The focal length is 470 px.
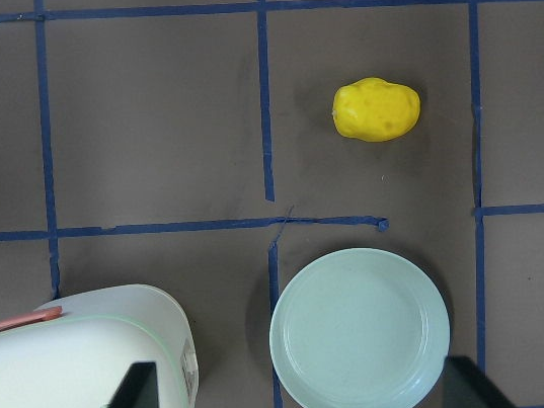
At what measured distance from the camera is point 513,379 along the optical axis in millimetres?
564

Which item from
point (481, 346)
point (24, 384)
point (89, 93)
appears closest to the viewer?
point (24, 384)

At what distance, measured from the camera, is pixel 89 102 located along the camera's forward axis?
521 millimetres

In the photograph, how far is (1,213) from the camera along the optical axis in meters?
0.523

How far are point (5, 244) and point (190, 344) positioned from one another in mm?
241

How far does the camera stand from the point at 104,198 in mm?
529

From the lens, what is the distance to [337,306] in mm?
541

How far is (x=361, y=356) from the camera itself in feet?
1.796

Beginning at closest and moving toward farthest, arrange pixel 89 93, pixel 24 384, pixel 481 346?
pixel 24 384, pixel 89 93, pixel 481 346

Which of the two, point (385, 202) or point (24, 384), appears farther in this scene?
point (385, 202)

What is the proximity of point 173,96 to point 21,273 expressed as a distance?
265 mm

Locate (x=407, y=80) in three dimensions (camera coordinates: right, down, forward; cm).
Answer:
(15.4, -14.0, 53.6)

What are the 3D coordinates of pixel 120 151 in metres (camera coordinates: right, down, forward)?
(-0.171, -0.059, 0.526)

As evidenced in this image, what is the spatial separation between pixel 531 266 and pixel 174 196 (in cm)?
42.2

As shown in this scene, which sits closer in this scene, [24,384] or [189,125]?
[24,384]

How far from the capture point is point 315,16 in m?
0.527

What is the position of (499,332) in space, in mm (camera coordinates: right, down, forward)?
(268, 151, 560)

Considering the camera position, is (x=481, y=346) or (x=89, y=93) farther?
(x=481, y=346)

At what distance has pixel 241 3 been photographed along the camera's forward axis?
1.714 feet

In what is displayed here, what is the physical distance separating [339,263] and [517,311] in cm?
22.1

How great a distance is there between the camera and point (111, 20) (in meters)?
0.517

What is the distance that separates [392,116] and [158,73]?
10.21 inches

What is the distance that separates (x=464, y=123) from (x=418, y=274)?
0.181 meters
